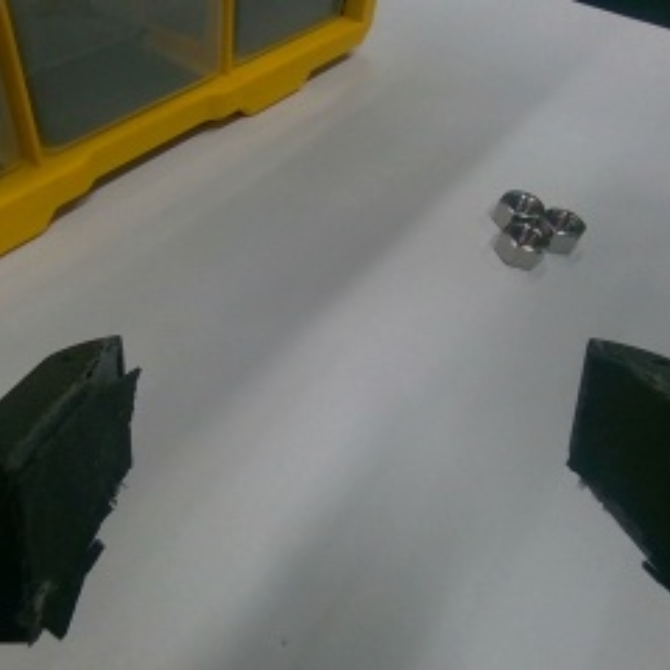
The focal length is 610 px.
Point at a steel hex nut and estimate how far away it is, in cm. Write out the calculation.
Position in the image: (523, 238)
Opposite edges: (511, 266), (529, 225)
Size in the image = √((529 − 511)² + (266 − 225)²) = 45 px
True size ≈ 2.1 cm
Depth = focal length × true size / size in the image = 610 × 2.1 / 45 = 28.5 cm
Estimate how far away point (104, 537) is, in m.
0.184
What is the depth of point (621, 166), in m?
0.356
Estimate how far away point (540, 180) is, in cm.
33.8
